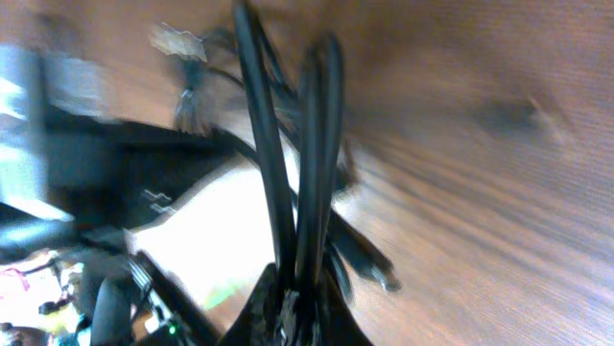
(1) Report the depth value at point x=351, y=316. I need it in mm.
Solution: 65 millimeters.
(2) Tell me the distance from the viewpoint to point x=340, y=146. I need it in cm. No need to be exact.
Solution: 20 centimeters.
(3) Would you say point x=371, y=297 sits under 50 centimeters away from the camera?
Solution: Yes.
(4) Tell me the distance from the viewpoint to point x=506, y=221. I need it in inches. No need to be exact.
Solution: 6 inches.
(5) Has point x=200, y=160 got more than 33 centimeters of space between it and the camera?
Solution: No.
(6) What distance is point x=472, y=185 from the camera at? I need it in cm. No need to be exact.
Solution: 15 centimeters.
